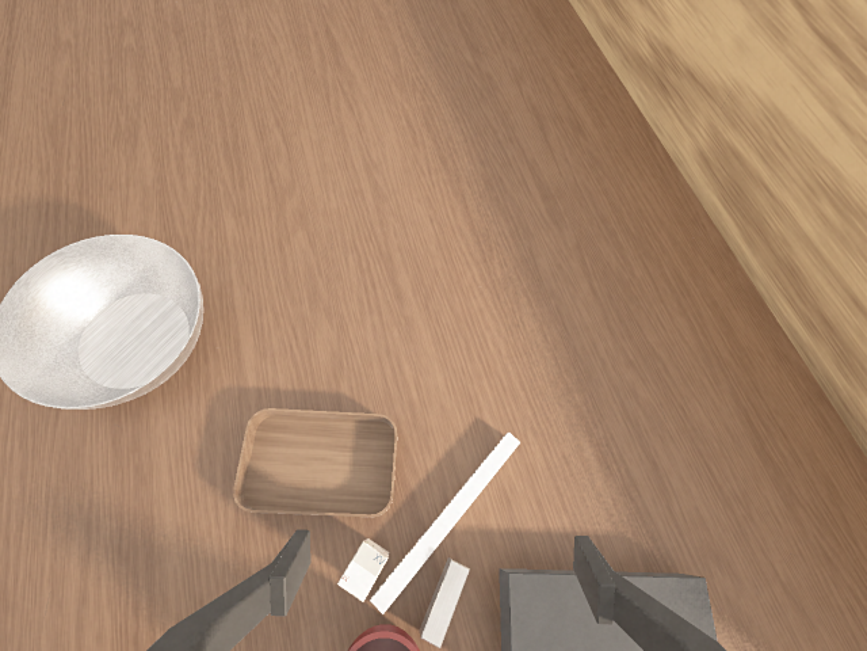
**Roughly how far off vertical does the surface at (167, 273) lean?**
33 degrees

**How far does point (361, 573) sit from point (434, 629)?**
0.08 metres

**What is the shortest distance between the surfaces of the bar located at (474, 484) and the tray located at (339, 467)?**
0.04 metres

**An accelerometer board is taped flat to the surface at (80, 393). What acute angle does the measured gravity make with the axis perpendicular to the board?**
54 degrees

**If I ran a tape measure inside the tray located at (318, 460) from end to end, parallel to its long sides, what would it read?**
0.13 metres

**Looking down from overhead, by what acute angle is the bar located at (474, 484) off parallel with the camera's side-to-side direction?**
48 degrees

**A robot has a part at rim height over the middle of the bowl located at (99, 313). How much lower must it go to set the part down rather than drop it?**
0.06 metres

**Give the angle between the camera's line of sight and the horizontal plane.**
66 degrees

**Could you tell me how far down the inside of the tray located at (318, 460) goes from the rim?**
0.02 metres

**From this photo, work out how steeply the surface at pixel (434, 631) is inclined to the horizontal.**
1 degree

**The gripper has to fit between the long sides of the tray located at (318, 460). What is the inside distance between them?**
0.08 metres

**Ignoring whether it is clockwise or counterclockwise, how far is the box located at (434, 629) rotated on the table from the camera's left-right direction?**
65 degrees

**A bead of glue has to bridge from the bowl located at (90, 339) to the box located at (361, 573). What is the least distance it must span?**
0.21 metres

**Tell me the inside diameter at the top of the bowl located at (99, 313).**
0.16 metres

